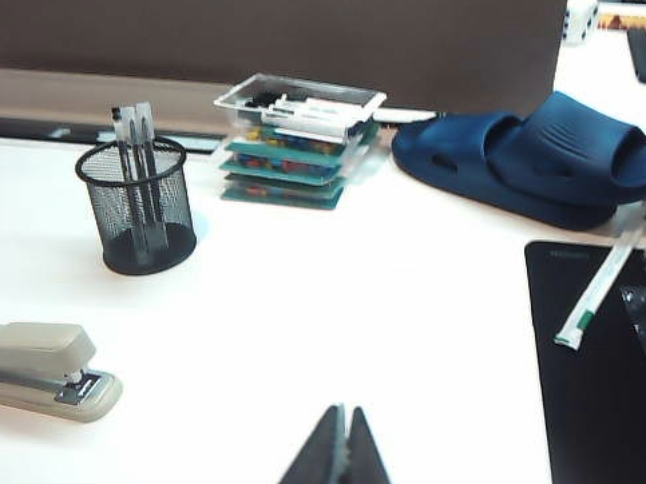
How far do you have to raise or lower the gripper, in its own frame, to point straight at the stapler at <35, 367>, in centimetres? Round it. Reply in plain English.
In the gripper's own frame, the vertical correction needed to align with the stapler at <35, 367> is 23 cm down.
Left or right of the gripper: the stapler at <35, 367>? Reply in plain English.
To grasp the stapler at <35, 367>, the jaws have to slide left.
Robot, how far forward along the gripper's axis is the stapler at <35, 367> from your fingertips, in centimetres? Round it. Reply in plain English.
The approach-axis offset between the TCP and the stapler at <35, 367> is 21 cm.
